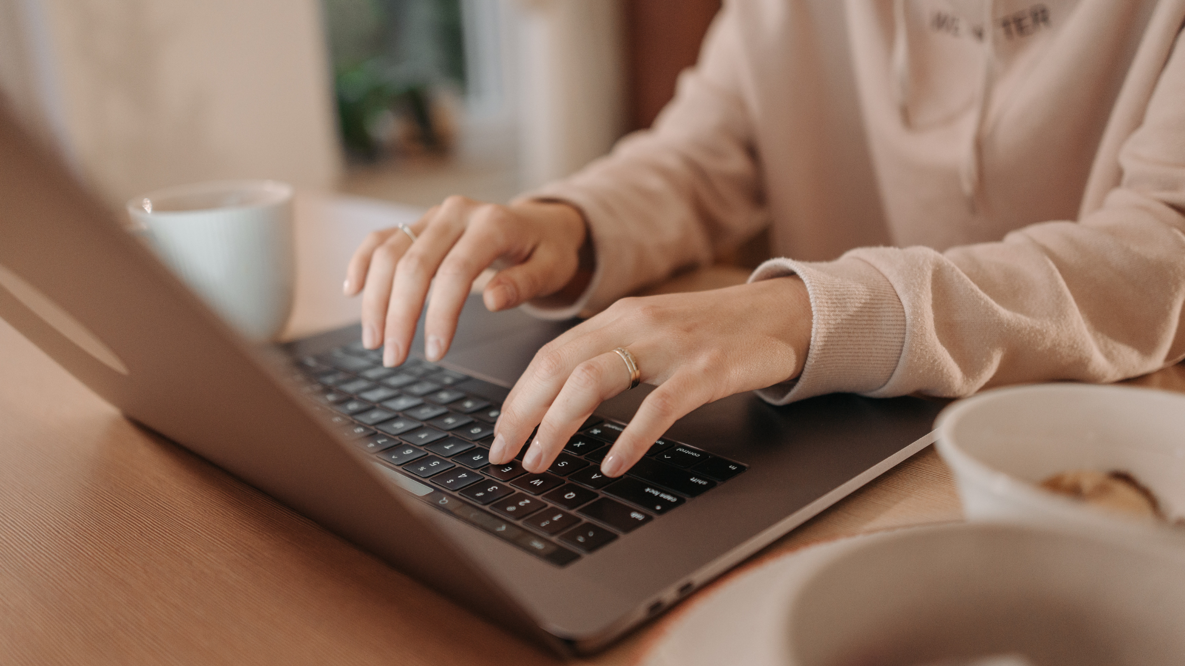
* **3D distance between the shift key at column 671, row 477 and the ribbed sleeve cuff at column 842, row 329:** 13.6 centimeters
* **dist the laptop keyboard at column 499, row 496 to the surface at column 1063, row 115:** 60.3 centimeters
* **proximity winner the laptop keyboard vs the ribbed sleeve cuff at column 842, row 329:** the laptop keyboard
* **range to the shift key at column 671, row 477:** 54.0 centimeters
